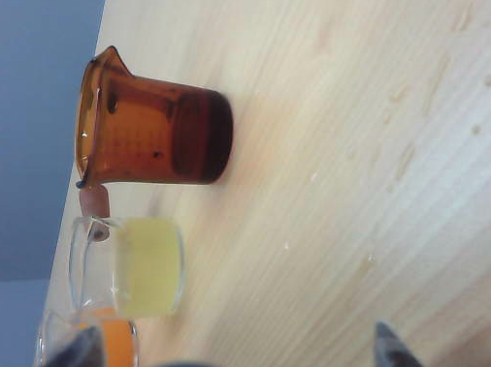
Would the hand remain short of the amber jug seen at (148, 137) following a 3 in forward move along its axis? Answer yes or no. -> yes
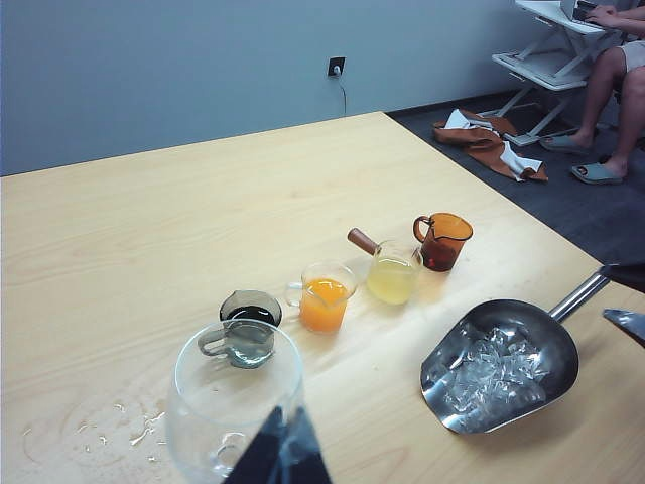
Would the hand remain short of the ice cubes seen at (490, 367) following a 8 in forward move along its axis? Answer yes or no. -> yes
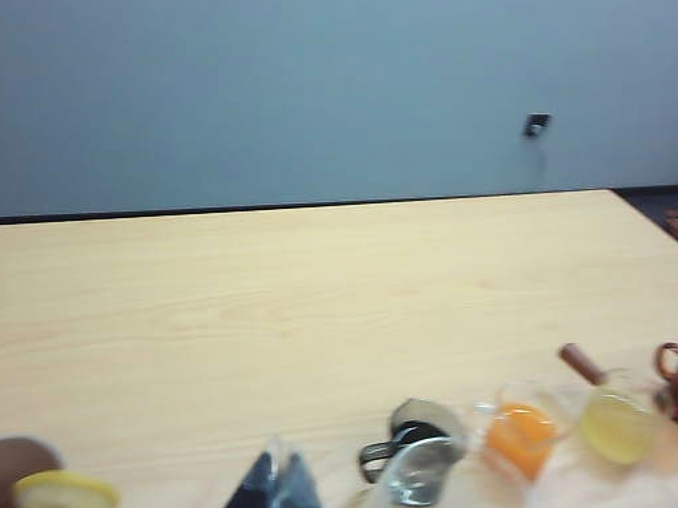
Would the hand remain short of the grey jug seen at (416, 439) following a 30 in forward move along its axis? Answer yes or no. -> no
